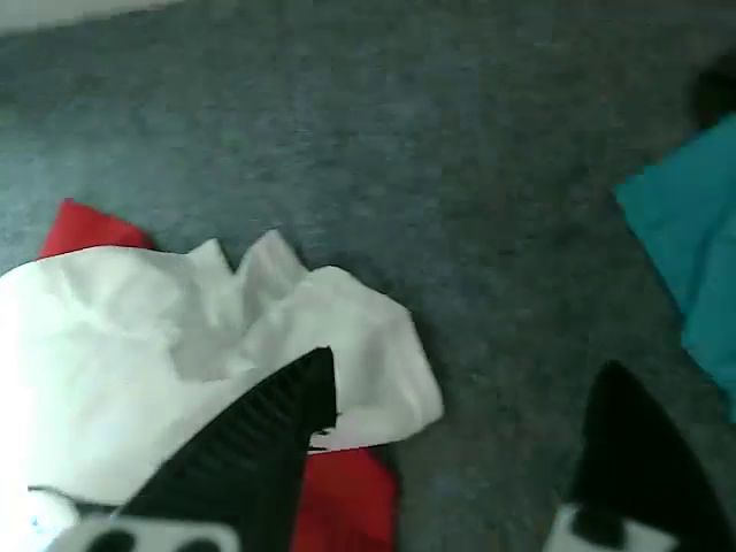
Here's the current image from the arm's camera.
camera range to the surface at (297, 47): 14 inches
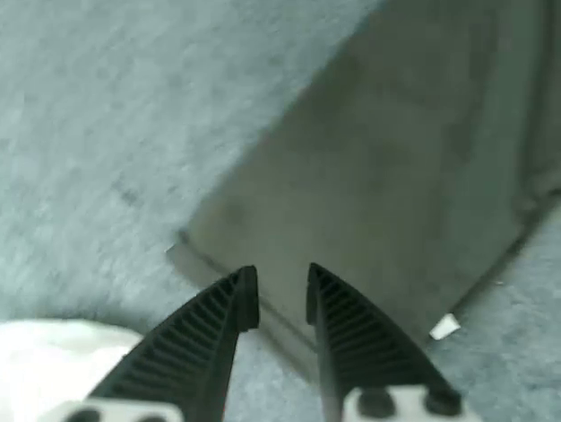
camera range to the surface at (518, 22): 9 inches
